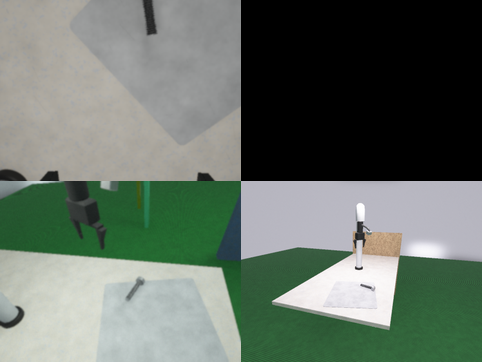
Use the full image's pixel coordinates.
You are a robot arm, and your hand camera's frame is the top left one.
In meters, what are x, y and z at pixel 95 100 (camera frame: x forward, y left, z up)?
(0.435, 0.049, -0.021)

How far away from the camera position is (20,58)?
0.415 meters

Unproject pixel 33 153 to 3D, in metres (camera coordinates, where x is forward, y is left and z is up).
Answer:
(0.481, 0.194, -0.141)

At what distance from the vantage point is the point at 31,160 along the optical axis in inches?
19.17

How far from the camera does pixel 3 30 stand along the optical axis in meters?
0.400

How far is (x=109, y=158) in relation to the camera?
0.476 metres

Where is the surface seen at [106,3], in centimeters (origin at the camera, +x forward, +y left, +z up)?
(37.6, 2.3, 14.7)

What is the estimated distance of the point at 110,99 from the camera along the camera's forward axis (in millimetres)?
433

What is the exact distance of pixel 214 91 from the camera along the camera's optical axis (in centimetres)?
41.6

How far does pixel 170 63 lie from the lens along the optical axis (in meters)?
0.403

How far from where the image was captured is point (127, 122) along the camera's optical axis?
0.447 meters

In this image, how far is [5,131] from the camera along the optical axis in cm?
46.6
